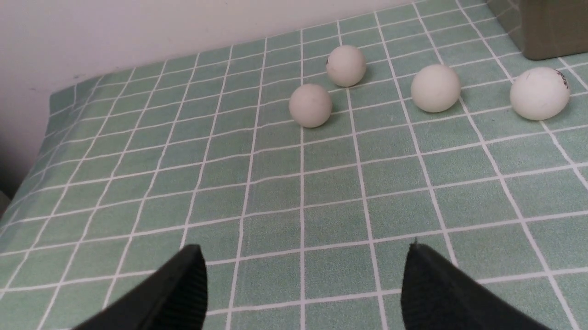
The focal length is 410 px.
The spot at pixel <350, 95> sits 412 millimeters from the camera.
The distance from the camera to the spot at pixel <463, 125> comes out to 343 millimeters.
The distance between the lens and the spot at pixel <144, 217> is 352 millimeters.
Looking at the spot at pixel <102, 151> and the spot at pixel <53, 260>, the one further back is the spot at pixel <102, 151>.
Measured point to point, the spot at pixel <350, 95> and the spot at pixel <53, 260> are 301 millimeters apart.
The segment joining the spot at pixel <144, 217> and the spot at pixel <463, 125> has a length of 277 millimeters.
